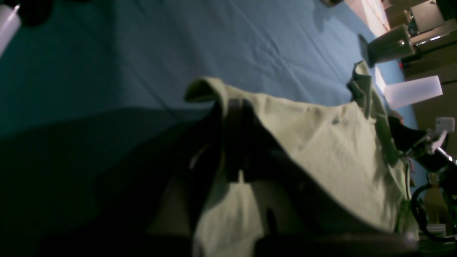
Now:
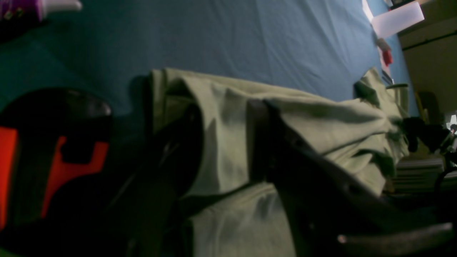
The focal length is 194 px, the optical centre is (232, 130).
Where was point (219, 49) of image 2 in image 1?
out of view
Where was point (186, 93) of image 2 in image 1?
moved
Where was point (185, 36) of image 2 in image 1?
out of view
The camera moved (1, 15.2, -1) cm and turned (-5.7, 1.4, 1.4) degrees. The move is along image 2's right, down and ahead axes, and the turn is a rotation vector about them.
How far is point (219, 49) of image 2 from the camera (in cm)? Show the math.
Same point in image 1: out of view, so can't triangulate
Estimated depth ≈ 15.1 cm
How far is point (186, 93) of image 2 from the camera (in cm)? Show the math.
Same point in image 1: it moved, so can't triangulate
Estimated depth ≈ 10.9 cm
